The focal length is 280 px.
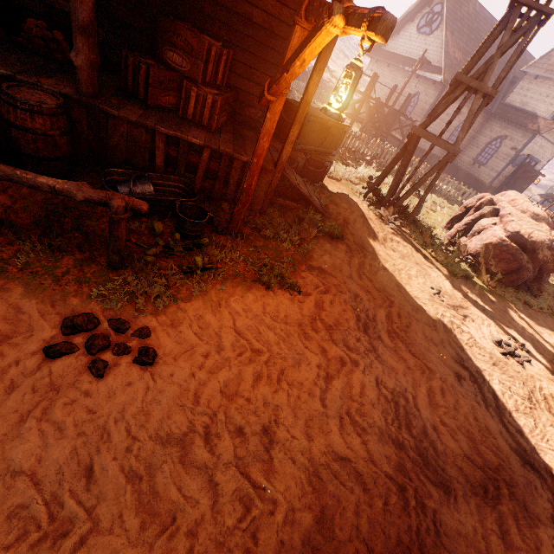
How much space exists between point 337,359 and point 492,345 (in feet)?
12.9

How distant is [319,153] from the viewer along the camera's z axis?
25.6ft

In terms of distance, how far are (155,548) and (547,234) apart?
448 inches

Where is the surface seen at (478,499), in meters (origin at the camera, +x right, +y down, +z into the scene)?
(2.15, 2.37, 2.96)

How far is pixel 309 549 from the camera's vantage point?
6.93ft

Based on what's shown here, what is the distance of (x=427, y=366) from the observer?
167 inches

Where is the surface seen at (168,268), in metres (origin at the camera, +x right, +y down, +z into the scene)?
(-1.42, -0.11, 3.62)

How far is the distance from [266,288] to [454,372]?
10.8ft

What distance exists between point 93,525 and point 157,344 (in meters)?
1.40

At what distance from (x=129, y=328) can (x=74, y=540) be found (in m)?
1.57

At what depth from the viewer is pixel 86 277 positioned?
3.07m

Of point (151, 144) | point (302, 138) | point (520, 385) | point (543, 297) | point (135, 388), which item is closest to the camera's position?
point (135, 388)

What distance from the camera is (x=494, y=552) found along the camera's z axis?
8.57 feet

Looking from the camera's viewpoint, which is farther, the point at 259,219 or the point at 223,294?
the point at 259,219

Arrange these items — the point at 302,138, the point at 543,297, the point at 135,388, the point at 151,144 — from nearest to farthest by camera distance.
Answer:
the point at 135,388 < the point at 151,144 < the point at 302,138 < the point at 543,297

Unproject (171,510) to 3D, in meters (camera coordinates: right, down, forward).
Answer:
(-0.75, 1.67, 1.98)

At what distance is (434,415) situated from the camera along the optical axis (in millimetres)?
3596

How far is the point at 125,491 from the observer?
1953 mm

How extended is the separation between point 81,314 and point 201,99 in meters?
4.05

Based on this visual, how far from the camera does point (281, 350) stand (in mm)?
3385

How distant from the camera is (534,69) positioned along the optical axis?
19562 mm

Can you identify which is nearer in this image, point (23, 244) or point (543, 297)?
point (23, 244)

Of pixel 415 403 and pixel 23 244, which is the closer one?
pixel 23 244
